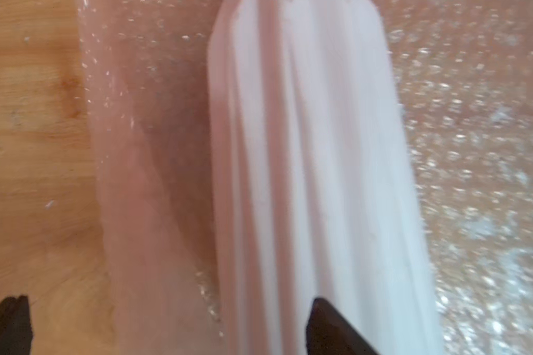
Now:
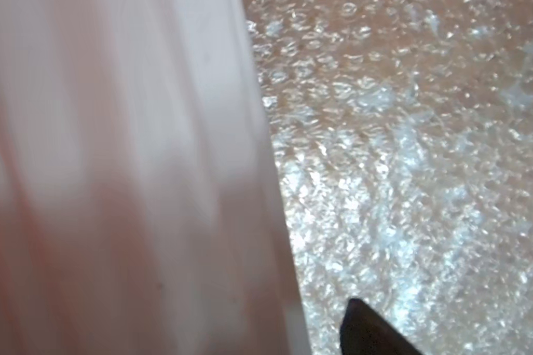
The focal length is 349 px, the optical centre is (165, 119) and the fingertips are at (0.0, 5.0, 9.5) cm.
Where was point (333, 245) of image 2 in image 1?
[452, 350]
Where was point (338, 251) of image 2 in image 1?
out of view
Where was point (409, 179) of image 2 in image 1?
[519, 306]
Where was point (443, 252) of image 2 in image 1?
out of view
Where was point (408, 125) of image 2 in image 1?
[511, 253]
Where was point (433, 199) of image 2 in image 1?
out of view
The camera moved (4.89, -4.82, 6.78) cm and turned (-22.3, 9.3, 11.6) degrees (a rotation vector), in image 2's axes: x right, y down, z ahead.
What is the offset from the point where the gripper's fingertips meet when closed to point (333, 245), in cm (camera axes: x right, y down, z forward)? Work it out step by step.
In image 1: (452, 350)
Lens distortion: small
Without the rotation = (452, 350) rotated by (22.3, -9.3, -11.6) degrees = (360, 134)
Parallax in y = 134 - 245 = -111 px
Pixels from centre = 134 - 119 = 15 px
Depth = (focal length * move down - pixels from centre * move ahead) / parallax = (349 * (-4.82) - 15 * 6.78) / (-111) = (-1682.18 - 101.7) / (-111) = -1783.88 / (-111) = 16.1 cm
Right of the camera ≈ 7.7 cm
Down from the camera ≈ 5.4 cm
From the fingertips = (right, down, depth) - fingertips = (7.7, 5.4, 16.1) - (0.0, 5.0, 9.5) = (7.7, 0.4, 6.6) cm
Is that point where the fingertips would close? no
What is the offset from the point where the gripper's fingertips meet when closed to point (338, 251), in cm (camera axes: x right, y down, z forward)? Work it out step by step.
In image 1: out of view, so can't triangulate
Depth ≈ 15.1 cm
Right of the camera ≈ 7.5 cm
Down from the camera ≈ 5.4 cm
From the fingertips = (right, down, depth) - fingertips = (7.5, 5.4, 15.1) - (0.0, 5.0, 9.5) = (7.5, 0.4, 5.6) cm
Is that point where the fingertips would close? no
